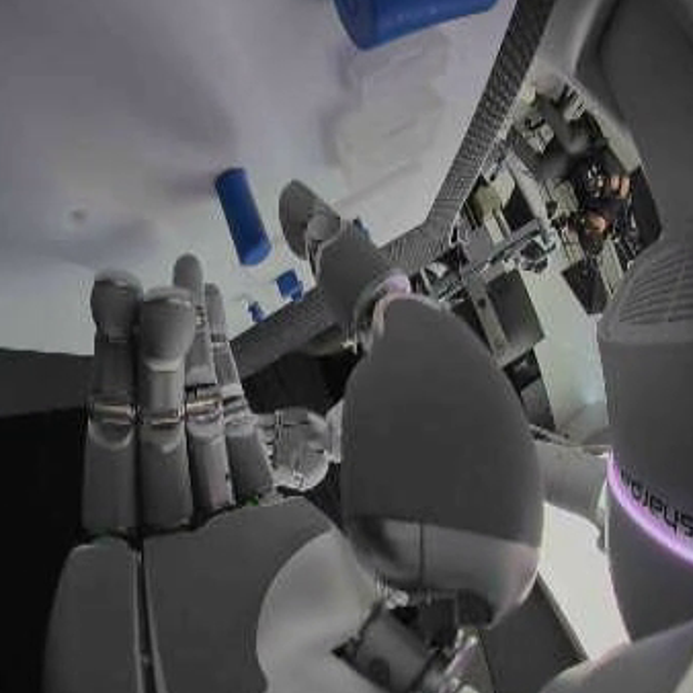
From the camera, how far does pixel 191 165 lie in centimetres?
10.1

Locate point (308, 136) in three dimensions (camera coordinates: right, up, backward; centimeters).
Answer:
(-1.6, 8.9, -12.9)

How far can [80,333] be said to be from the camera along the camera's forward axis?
137mm

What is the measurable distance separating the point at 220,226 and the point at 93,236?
7.6cm

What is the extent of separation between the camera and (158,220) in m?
0.115

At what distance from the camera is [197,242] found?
0.494 feet

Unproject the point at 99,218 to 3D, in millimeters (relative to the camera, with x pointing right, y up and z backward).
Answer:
(-112, 49, -87)

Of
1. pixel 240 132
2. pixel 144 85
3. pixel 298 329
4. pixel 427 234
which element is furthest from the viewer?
pixel 298 329

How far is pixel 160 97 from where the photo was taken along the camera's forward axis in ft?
0.220

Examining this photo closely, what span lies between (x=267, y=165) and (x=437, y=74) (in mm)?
110

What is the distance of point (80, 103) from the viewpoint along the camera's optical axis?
0.152 ft

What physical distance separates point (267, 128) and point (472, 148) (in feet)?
0.778

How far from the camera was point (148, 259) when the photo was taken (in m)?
0.133

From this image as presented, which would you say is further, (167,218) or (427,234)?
(427,234)

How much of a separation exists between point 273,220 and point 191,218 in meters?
0.059

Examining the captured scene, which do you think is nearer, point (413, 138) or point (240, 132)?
point (240, 132)

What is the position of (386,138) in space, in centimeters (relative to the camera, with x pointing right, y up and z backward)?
(3.0, 10.6, -15.9)

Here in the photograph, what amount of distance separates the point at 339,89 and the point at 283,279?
165mm

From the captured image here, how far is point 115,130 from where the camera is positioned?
6.4cm

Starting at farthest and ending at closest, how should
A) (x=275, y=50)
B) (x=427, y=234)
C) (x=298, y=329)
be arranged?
1. (x=298, y=329)
2. (x=427, y=234)
3. (x=275, y=50)

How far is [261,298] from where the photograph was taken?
0.945 feet

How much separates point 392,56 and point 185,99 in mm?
98

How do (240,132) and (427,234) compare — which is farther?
(427,234)
